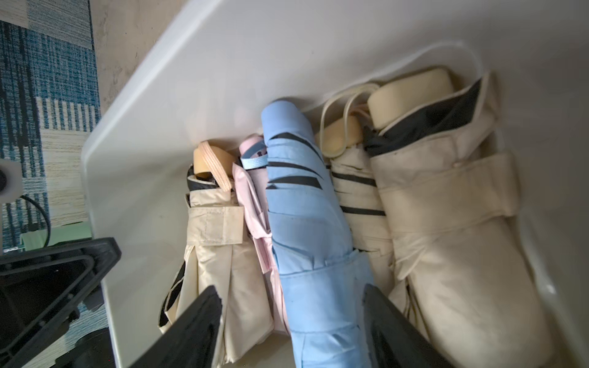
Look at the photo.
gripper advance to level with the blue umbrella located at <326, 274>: 1in
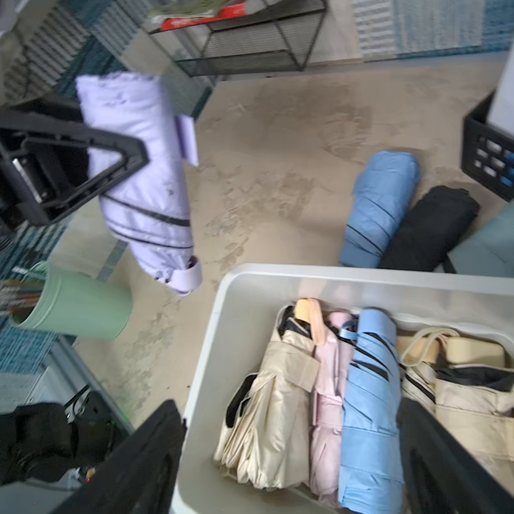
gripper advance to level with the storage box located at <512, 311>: 5in
